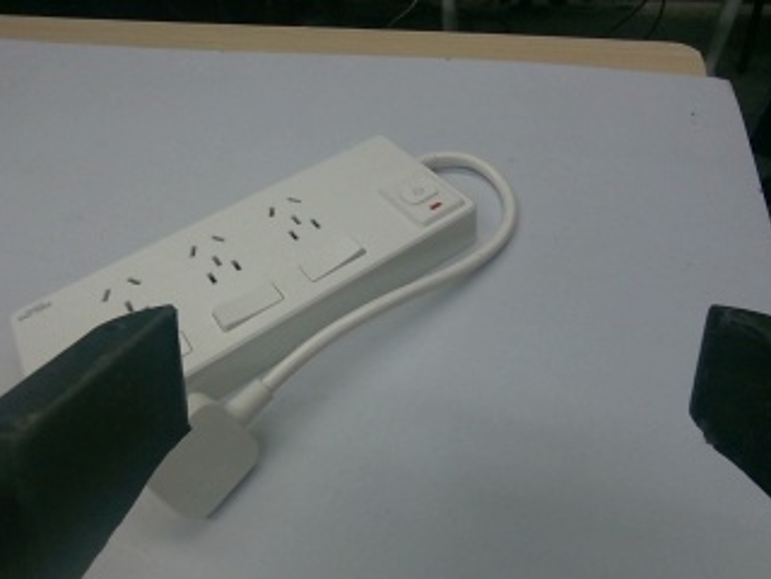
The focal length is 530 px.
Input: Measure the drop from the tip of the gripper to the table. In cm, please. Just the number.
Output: 11.0
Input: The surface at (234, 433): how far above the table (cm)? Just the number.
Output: 2.3
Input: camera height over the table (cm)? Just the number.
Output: 20.1
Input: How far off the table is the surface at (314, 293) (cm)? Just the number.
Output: 2.5
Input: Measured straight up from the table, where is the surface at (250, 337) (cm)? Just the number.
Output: 2.4
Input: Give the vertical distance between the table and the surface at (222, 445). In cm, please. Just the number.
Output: 2.3
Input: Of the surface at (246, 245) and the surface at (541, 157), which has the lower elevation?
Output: surface at (541, 157)
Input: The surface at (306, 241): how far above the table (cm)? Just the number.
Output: 2.5
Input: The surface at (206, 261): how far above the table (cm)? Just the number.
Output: 2.5
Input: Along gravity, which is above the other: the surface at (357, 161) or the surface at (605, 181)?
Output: surface at (357, 161)
